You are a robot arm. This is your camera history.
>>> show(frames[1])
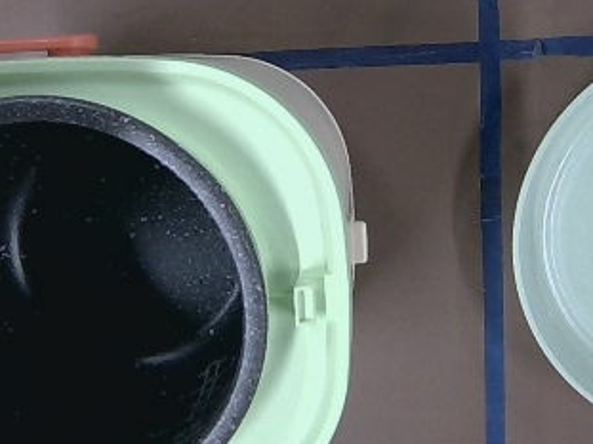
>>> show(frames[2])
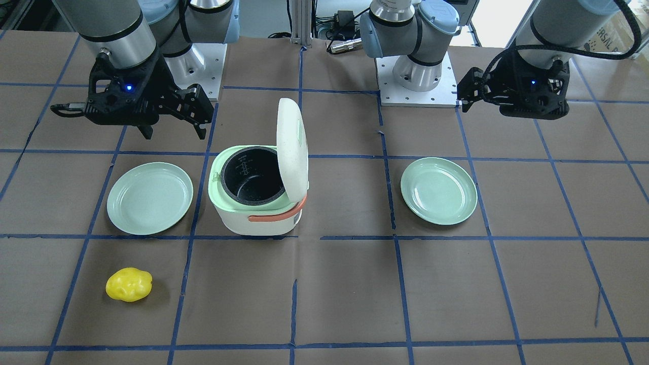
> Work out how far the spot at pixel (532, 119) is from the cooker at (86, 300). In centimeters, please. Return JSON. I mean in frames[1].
{"result_cm": 22.9}
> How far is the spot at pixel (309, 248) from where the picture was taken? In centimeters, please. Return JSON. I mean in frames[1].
{"result_cm": 27.9}
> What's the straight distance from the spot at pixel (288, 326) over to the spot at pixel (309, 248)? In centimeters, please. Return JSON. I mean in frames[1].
{"result_cm": 2.5}
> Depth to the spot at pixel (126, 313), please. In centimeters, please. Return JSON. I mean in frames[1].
{"result_cm": 40.3}
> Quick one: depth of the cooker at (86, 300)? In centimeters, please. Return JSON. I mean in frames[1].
{"result_cm": 39.5}
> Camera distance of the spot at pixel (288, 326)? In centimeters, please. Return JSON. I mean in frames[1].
{"result_cm": 28.1}
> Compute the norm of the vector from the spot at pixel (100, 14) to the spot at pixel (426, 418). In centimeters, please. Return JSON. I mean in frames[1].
{"result_cm": 26.9}
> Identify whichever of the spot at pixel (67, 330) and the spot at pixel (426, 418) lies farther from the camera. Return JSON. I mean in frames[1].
{"result": "spot at pixel (426, 418)"}
